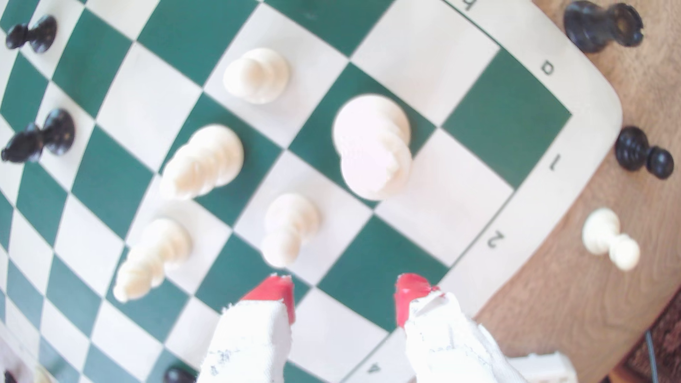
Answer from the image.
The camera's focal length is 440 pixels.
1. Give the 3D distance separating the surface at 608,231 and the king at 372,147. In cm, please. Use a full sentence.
The distance separating the surface at 608,231 and the king at 372,147 is roughly 10.9 cm.
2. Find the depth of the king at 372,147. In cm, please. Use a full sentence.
The king at 372,147 lies at roughly 9.3 cm from the camera.
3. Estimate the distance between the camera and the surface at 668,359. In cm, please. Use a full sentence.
From where the picture was taken, the surface at 668,359 is about 108.3 cm away.
